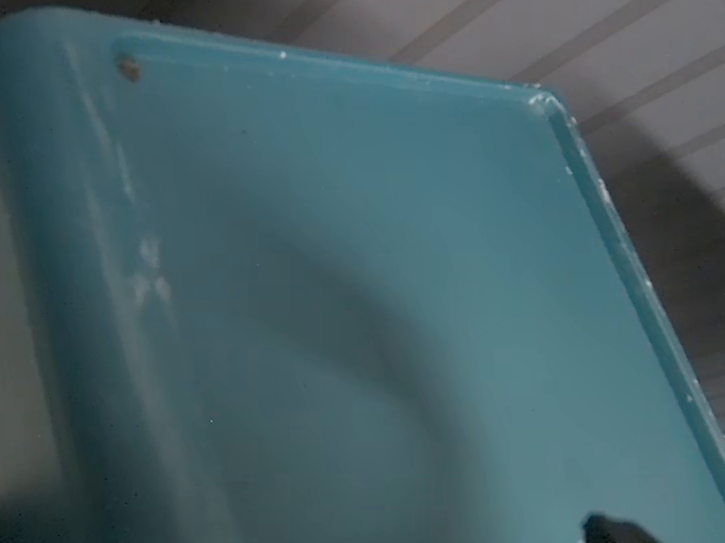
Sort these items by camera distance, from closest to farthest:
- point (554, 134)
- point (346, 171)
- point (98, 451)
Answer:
1. point (98, 451)
2. point (346, 171)
3. point (554, 134)

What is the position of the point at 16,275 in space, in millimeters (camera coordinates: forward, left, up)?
(76, 43, -1)

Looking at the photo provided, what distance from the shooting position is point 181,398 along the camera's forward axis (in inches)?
3.08

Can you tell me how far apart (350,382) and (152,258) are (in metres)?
0.037

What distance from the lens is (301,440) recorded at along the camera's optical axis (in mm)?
92

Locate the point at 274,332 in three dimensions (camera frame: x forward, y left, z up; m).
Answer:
(0.094, 0.013, -0.008)

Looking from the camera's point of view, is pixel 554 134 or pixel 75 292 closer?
pixel 75 292

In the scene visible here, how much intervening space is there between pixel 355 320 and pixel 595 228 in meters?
0.122

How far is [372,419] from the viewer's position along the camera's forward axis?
4.12 inches

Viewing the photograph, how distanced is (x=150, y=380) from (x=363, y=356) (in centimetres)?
4.0

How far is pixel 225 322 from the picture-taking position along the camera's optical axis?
87 millimetres

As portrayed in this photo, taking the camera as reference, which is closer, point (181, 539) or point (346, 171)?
point (181, 539)

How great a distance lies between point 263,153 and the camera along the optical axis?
0.105m

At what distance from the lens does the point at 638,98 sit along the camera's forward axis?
376 millimetres

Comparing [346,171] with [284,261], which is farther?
[346,171]

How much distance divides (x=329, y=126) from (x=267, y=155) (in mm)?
20

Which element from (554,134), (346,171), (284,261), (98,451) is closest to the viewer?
(98,451)

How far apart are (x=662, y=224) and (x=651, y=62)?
0.149 m

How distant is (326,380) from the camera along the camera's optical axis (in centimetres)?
9.9

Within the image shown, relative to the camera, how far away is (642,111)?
0.385m

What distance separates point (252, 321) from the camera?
91 millimetres

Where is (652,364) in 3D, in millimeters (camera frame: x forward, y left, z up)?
(203, -77, -22)

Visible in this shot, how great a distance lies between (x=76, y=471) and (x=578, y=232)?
158mm
